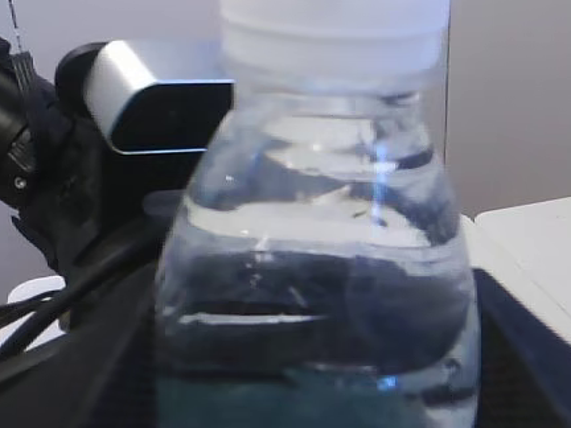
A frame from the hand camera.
Distance of the surface at 521,263 from the lens? (Unit: metres) Its depth is about 0.832 m.
Calculate the distance from the surface at 516,279 to the surface at 521,263. (Unit: metres) I get 0.038 m.
Give me the range from the camera to the surface at 457,149. (Unit: metres) Close to 1.475 m.
